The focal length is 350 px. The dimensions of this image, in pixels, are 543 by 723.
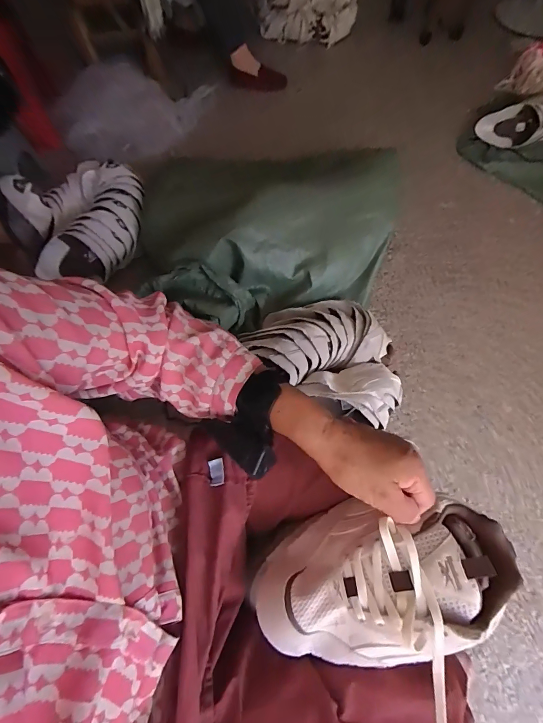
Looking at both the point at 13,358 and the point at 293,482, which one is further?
the point at 293,482

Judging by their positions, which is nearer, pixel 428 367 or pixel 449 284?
pixel 428 367

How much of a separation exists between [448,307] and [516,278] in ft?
0.838

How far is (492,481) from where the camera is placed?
2.663 feet

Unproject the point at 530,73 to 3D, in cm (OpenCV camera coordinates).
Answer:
(102.5, -113.9, 141.8)

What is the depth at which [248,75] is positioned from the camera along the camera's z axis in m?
1.332

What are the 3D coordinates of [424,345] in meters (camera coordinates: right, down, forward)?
(0.430, -0.043, 0.984)

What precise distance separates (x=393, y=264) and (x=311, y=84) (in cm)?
88.1

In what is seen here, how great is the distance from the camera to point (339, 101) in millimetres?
1359

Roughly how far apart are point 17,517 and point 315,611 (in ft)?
0.846

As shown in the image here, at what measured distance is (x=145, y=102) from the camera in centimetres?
120.6

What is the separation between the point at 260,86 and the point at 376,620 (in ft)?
5.428

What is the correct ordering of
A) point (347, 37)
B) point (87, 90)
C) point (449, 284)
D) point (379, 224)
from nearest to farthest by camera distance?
point (379, 224), point (449, 284), point (87, 90), point (347, 37)

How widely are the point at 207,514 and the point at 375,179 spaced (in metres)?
0.879

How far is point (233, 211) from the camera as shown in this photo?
830mm

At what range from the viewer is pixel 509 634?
0.682 meters

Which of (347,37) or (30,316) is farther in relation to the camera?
(347,37)

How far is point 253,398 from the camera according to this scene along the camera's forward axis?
317 millimetres

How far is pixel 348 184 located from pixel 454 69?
3.535 ft

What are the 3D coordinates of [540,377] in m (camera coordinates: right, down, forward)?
(0.726, 0.046, 0.938)

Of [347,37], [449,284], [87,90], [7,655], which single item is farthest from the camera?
[347,37]

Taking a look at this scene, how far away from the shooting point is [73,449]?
247 millimetres

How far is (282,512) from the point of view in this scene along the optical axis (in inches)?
16.04
